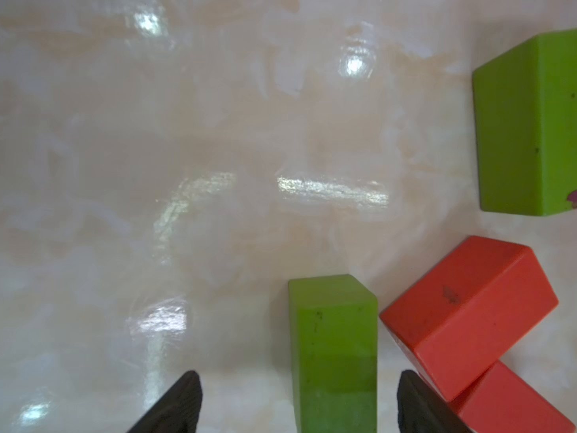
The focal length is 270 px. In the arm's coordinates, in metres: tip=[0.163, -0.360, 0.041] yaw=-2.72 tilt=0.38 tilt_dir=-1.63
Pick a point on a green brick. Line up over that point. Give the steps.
Green brick: pixel (333, 370)
Where the gripper would land: (302, 382)
Offset right in the image ≈ 0.010 m
Offset up in the image ≈ 0.008 m
Image right, in the arm's axes = (cos(yaw), sin(yaw)) = (cos(-2.72), sin(-2.72)) = (-0.912, -0.409)
Image up, in the arm's axes = (-sin(yaw), cos(yaw)) = (0.409, -0.912)
Move = offset right · image right + offset up · image up = 0.010 · (-0.912, -0.409) + 0.008 · (0.409, -0.912) = (-0.006, -0.011) m
Target = tip + move = (0.163, -0.360) + (-0.006, -0.011) = (0.157, -0.371) m
Distance to move = √((-0.006)² + (-0.011)²) = 0.013 m
Lined up to begin with (within 0.02 m)? 0.013 < 0.02, so yes
